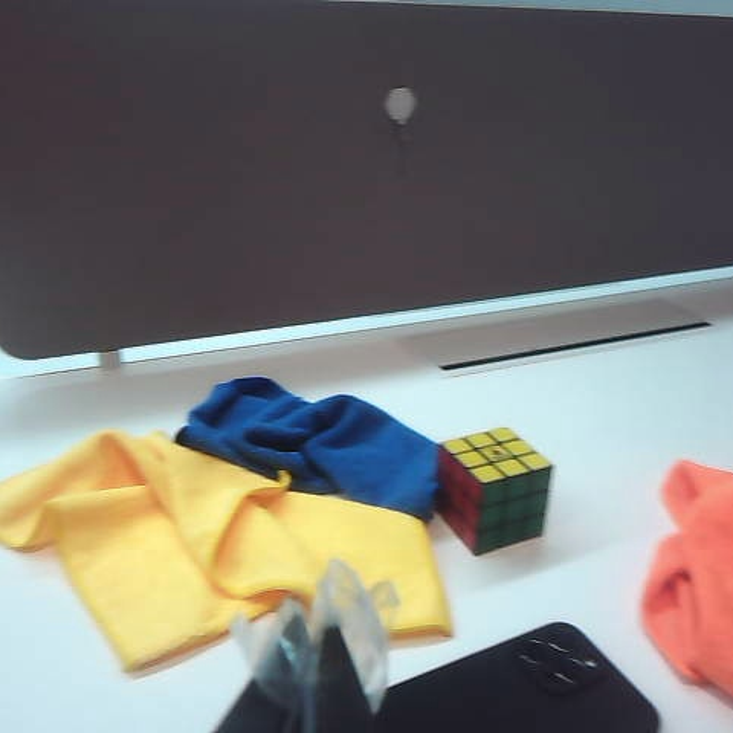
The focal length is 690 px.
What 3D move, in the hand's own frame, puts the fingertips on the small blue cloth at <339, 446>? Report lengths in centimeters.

left by 2.4cm, down by 23.6cm, forward by 37.7cm

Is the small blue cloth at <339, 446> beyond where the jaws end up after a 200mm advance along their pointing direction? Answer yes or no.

yes

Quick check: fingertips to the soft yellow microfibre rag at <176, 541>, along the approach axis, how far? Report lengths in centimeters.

28.1cm

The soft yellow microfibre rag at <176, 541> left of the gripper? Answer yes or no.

yes

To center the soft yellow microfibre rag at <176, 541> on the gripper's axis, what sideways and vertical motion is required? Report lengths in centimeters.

left by 12.7cm, down by 24.4cm

